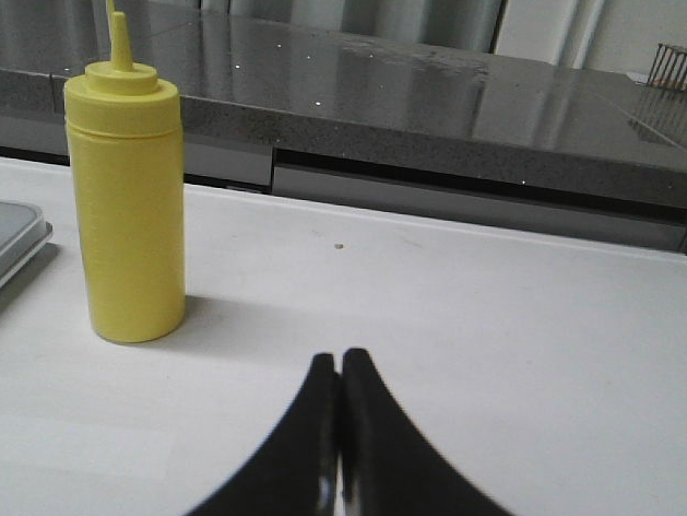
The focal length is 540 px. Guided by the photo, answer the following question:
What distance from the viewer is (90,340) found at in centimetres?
35.6

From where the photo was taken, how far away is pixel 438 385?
366mm

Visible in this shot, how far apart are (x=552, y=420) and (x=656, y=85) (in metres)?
0.872

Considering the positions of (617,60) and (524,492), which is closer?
(524,492)

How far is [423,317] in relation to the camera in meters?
0.431

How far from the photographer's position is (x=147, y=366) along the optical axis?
0.343 m

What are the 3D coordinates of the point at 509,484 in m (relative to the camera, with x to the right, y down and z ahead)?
(0.092, 0.125, 0.304)

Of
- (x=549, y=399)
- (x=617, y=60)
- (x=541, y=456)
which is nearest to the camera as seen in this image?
(x=541, y=456)

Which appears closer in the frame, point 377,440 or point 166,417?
point 377,440

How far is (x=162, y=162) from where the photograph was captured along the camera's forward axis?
306 millimetres

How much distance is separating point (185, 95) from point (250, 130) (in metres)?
0.072

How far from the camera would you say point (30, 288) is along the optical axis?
0.394 m

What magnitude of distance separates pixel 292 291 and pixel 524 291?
0.209 metres

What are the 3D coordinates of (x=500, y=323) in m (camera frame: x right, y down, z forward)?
(0.127, 0.052, 0.437)

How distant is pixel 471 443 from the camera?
12.84 inches

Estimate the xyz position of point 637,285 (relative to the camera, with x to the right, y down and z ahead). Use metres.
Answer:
(0.280, 0.026, 0.520)

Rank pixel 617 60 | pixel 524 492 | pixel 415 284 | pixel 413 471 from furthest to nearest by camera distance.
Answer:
pixel 617 60
pixel 415 284
pixel 524 492
pixel 413 471

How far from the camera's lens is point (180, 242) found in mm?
350

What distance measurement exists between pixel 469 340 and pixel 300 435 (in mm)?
348

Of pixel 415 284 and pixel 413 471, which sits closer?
pixel 413 471

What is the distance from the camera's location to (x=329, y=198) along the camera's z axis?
0.594 meters

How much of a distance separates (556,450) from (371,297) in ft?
0.578

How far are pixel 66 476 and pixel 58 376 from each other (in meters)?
0.074
